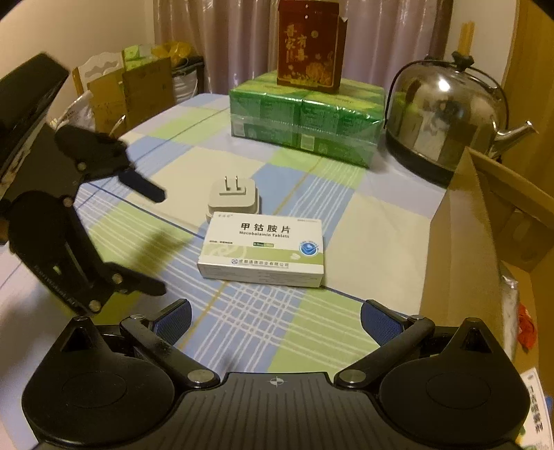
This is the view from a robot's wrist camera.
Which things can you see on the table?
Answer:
There is a white medicine box, a white plug adapter, a green box with a dark red box on it, a metal kettle, cardboard boxes and a black robot arm or gripper.
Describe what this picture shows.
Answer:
A black gripper is over a table with a pastel checked cover, facing a white medicine box and a plug adapter, with a kettle and several boxes around them and curtains behind.
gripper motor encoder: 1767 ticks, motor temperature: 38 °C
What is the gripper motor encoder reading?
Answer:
1767 ticks
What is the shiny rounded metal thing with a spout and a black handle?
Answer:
A kettle
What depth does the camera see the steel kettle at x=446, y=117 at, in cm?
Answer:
33.2 cm
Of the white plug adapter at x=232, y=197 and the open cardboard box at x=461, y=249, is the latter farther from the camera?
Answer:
No
